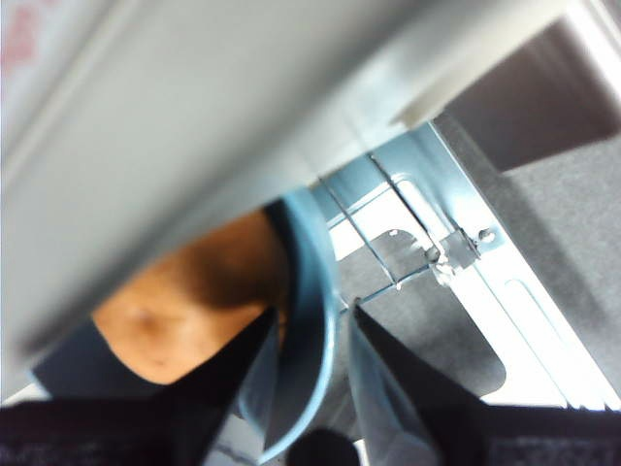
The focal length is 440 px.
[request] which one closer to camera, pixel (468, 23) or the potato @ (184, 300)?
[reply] pixel (468, 23)
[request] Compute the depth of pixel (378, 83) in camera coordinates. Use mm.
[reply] around 78 mm
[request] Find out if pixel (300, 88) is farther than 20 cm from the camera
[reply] no
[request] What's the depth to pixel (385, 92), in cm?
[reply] around 7.9 cm
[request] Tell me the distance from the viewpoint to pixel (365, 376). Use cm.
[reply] around 10.7 cm
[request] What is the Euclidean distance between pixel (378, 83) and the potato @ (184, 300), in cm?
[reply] around 9.0 cm
